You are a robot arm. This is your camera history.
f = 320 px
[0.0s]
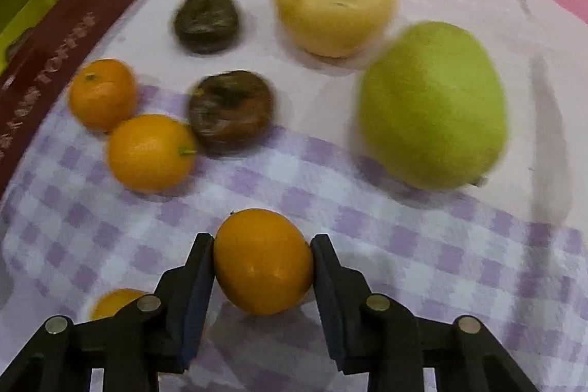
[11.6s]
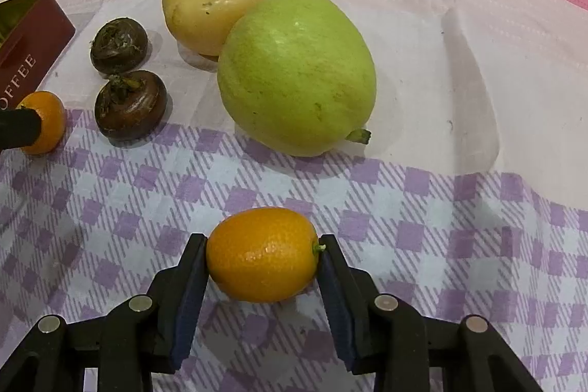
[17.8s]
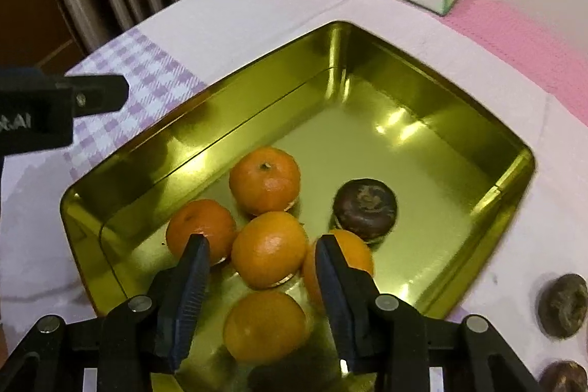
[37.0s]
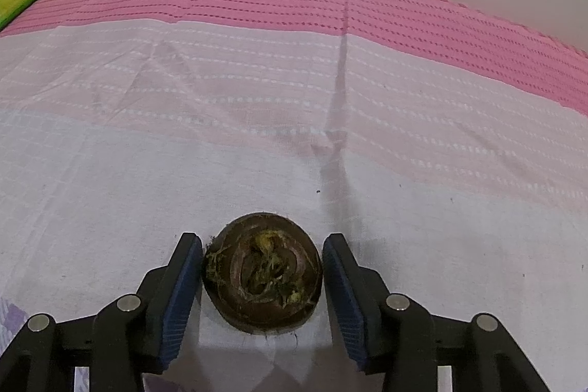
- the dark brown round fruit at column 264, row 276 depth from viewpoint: 4 inches.
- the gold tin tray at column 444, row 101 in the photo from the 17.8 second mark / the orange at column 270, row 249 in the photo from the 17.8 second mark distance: 6 inches.
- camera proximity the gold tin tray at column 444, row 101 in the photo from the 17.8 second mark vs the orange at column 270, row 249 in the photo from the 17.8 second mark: The orange.
